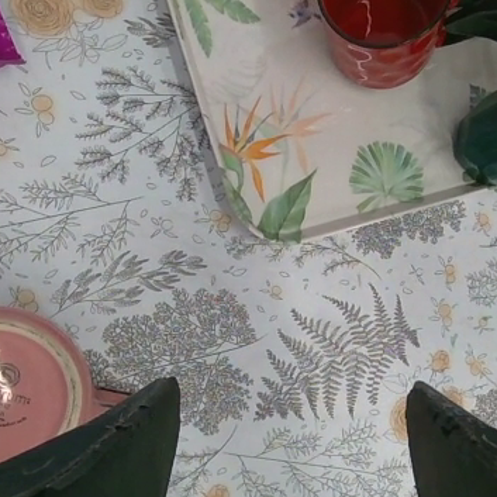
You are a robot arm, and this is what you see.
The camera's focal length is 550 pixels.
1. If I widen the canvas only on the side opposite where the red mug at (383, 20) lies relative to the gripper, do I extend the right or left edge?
left
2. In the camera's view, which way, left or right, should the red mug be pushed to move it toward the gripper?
left
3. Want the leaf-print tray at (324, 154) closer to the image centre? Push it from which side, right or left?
right
